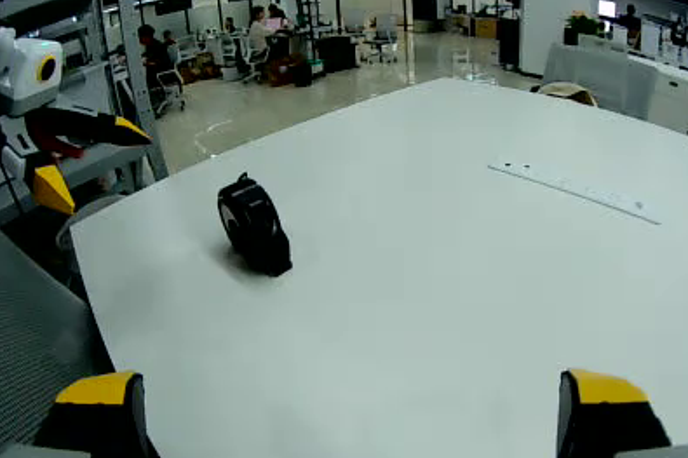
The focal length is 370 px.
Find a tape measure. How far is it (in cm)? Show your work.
Location: (256, 227)
Opposite edges: (232, 183), (277, 273)
Apparent span = √((277 − 232)² + (273 − 183)²) = 101 px
True span ≈ 10.7 cm
Depth = focal length × true span ÷ apparent span = 370 × 10.7 ÷ 101 = 39.2 cm
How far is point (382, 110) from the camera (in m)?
0.879
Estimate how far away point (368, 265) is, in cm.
38.5
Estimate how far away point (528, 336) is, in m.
0.281
